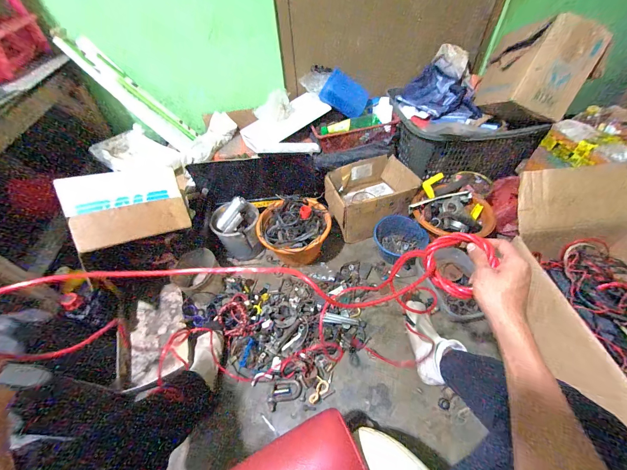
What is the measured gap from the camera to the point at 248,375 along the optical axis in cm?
76.7

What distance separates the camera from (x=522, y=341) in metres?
0.321

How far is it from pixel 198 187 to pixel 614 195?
1289 millimetres

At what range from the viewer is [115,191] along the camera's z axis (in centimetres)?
71.2

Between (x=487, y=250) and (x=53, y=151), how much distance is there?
3.795 feet

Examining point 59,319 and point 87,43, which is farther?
point 87,43

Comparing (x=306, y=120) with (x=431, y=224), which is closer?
(x=431, y=224)

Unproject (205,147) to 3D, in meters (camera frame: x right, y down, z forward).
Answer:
(-0.407, -0.331, 1.012)

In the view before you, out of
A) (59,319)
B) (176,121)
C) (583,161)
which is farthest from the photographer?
(176,121)

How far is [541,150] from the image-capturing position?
94.5 centimetres

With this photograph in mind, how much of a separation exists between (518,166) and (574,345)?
2.238ft

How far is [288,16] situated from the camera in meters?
0.931

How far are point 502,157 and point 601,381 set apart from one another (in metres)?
0.750

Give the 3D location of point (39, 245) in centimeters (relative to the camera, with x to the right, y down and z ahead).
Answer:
(-78.2, 2.9, 76.5)

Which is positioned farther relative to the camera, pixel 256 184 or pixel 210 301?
pixel 256 184

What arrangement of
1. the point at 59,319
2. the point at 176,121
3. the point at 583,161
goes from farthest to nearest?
1. the point at 176,121
2. the point at 583,161
3. the point at 59,319

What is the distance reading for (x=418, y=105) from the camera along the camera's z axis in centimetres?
108.7

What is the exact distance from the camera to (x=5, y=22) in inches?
26.95

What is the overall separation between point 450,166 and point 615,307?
0.623m

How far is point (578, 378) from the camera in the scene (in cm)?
60.2

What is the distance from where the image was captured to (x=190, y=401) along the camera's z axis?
0.622m

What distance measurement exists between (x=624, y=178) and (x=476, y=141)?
404 mm

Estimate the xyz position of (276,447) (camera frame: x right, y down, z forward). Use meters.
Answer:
(-0.068, 0.391, 0.491)
